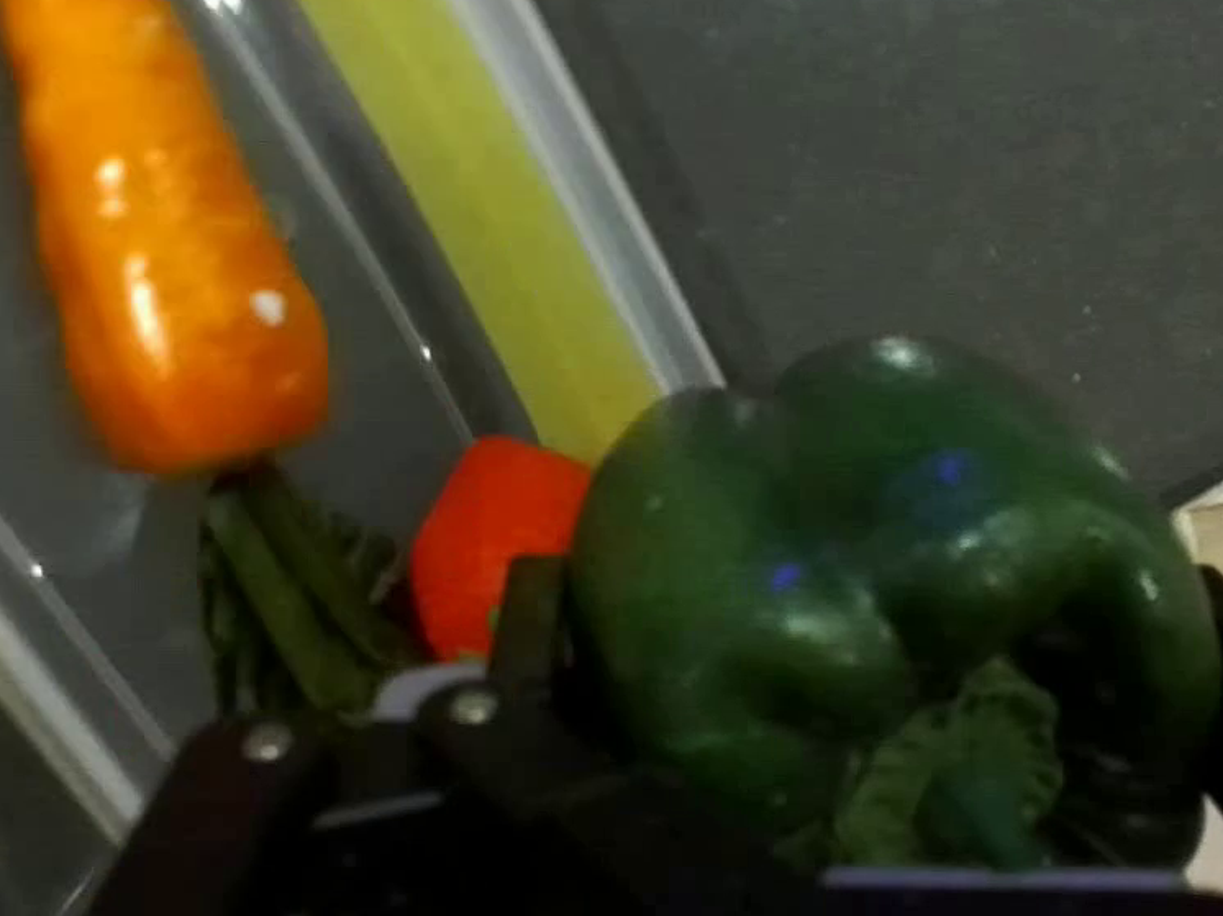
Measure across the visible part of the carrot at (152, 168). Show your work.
True size ~ 3.4 cm
Edge pixels: (34, 199), (236, 147)
Size in pixels = sqrt((236 - 34)**2 + (199 - 147)**2) = 209 px
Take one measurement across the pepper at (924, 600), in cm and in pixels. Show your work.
True size ~ 7.0 cm
Edge pixels: (573, 592), (1207, 608)
Size in pixels = sqrt((1207 - 573)**2 + (608 - 592)**2) = 634 px
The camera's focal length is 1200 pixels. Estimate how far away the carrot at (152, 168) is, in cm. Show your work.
Distance = focal length * true size / size in pixels = 1200 * 3.4 / 209 = 19.5 cm
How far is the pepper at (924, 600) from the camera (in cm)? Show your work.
Distance = focal length * true size / size in pixels = 1200 * 7.0 / 634 = 13.2 cm
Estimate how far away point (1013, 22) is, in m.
0.226
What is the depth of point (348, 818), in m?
0.109
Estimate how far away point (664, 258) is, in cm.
24.0
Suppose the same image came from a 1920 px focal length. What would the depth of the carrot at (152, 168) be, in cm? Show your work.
Distance = focal length * true size / size in pixels = 1920 * 3.4 / 209 = 31.2 cm
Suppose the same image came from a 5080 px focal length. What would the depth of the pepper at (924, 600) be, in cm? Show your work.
Distance = focal length * true size / size in pixels = 5080 * 7.0 / 634 = 56.1 cm
